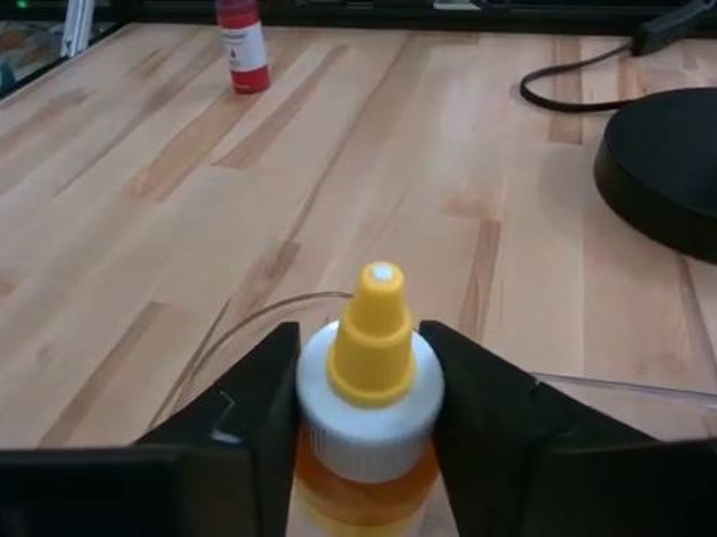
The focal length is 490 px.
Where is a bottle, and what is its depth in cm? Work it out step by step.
Location: (371, 385)
Opposite edges: (298, 398), (440, 401)
Size in pixels = √((440 − 298)² + (401 − 398)²) = 142 px
True size ≈ 2.6 cm
Distance = focal length × true size / size in pixels = 490 × 2.6 / 142 = 9.0 cm
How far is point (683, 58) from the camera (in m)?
0.409
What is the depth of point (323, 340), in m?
0.095
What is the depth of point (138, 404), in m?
0.223
